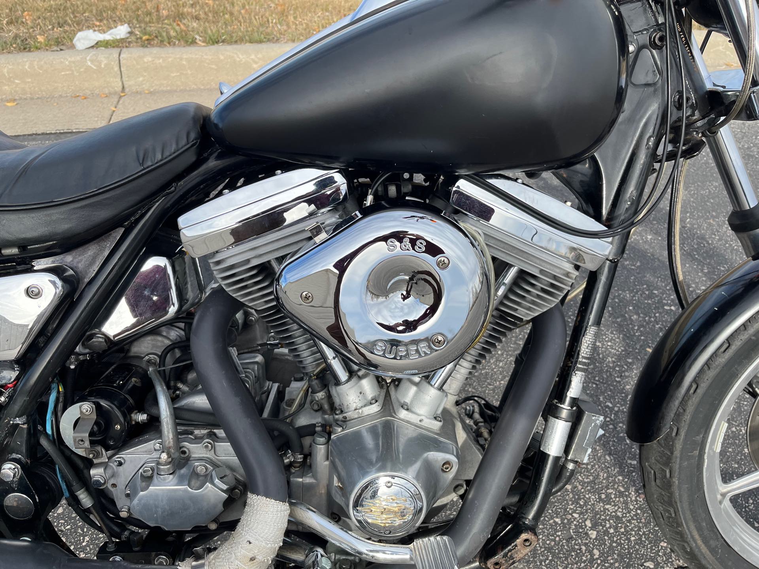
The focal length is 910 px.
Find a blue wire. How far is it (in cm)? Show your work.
Location: (49, 430)
Endpoints: (52, 385), (66, 497)
Size in pixels = √((66 - 52)² + (497 - 385)²) = 113 px
Actual size ≈ 13.9 cm
Distance from the camera = focal length · actual size / size in pixels = 910 · 13.9 / 113 = 111.9 cm
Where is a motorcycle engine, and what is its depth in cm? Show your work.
Location: (386, 320)
Endpoints: (340, 171), (404, 532)
Size in pixels = √((404 - 340)² + (532 - 171)²) = 367 px
Actual size ≈ 39.1 cm
Distance from the camera = focal length · actual size / size in pixels = 910 · 39.1 / 367 = 97.0 cm
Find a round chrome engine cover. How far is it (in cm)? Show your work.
Location: (392, 291)
Endpoints: (275, 292), (491, 291)
Size in pixels = √((491 - 275)² + (292 - 291)²) = 216 px
Actual size ≈ 22.5 cm
Distance from the camera = focal length · actual size / size in pixels = 910 · 22.5 / 216 = 94.8 cm
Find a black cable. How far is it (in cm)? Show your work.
Location: (61, 464)
Endpoints: (40, 432), (80, 490)
Size in pixels = √((80 - 40)² + (490 - 432)²) = 70 px
Actual size ≈ 8.7 cm
Distance from the camera = focal length · actual size / size in pixels = 910 · 8.7 / 70 = 113.1 cm
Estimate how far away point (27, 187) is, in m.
1.025
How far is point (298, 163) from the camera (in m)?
0.983
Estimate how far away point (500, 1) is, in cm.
88.9
